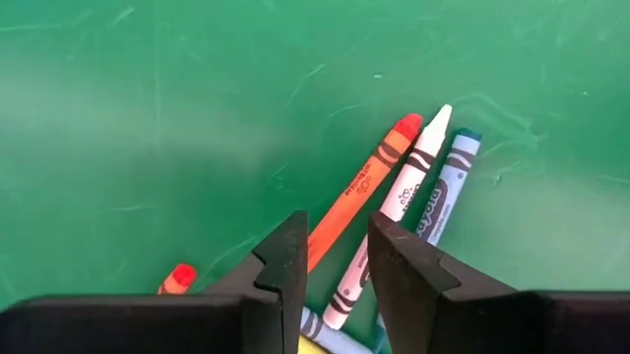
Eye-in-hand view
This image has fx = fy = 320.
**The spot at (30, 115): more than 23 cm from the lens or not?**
No

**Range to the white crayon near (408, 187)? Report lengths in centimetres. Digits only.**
11.5

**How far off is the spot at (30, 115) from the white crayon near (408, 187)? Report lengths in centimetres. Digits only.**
14.8

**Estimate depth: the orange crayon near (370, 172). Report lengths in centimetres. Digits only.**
11.5

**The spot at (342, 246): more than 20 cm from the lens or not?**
No

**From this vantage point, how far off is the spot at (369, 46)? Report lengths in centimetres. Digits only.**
11.4

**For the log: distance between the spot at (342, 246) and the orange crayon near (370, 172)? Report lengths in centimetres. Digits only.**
3.1

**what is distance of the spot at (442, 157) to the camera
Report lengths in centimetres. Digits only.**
11.7

